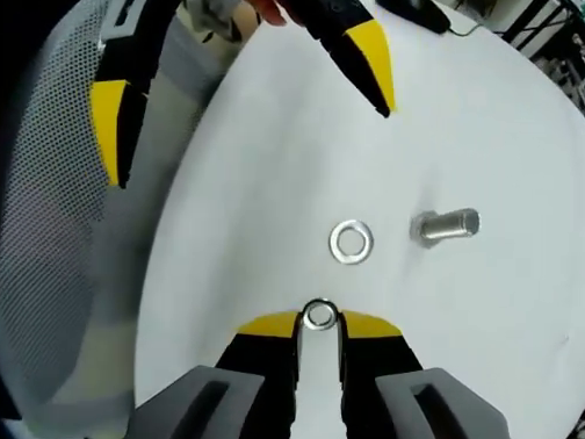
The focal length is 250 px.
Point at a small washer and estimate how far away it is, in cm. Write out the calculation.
Location: (353, 225)
Opposite edges: (329, 242), (373, 242)
Span in the image = 373 - 329 = 44 px
True span ≈ 3.6 cm
Depth = focal length · true span / span in the image = 250 · 3.6 / 44 = 20.5 cm
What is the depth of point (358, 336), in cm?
8.3
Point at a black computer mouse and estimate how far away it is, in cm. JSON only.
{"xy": [407, 2], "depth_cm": 22.4}
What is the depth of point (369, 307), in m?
0.183
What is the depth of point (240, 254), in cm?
18.6
